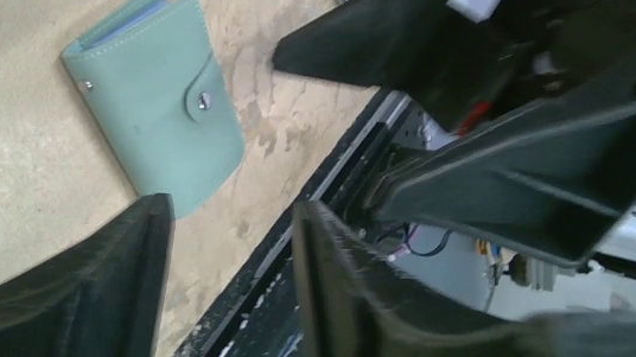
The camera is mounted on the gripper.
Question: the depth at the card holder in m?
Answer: 0.245 m.

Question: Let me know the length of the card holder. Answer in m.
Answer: 0.112 m.

